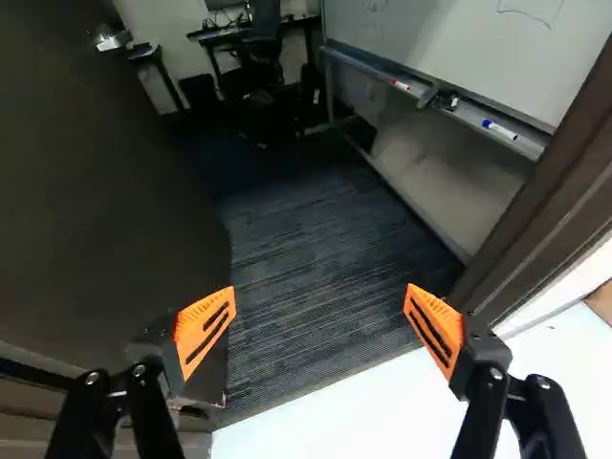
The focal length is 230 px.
Ranking the door near <105, 191> and the chair near <263, 30> by depth, the farther comes out as the chair.
The distance between the lens and the desk near <221, 37> is 80.9 inches.
The actual distance between the whiteboard near <431, 33> and the desk near <221, 37> is close to 82.5 inches.
Relative to the camera, the whiteboard near <431, 33> sits at a depth of 32.5 inches.
The spot at pixel <344, 92> lies at roughly 89.5 inches from the camera.
The depth of the spot at pixel <80, 404> is 3.4 inches.
The distance between the camera and the spot at pixel <210, 381> comes out to 32.1 inches.
For the spot at pixel <198, 25> versus the spot at pixel <404, 275>, closer to the camera is the spot at pixel <404, 275>.
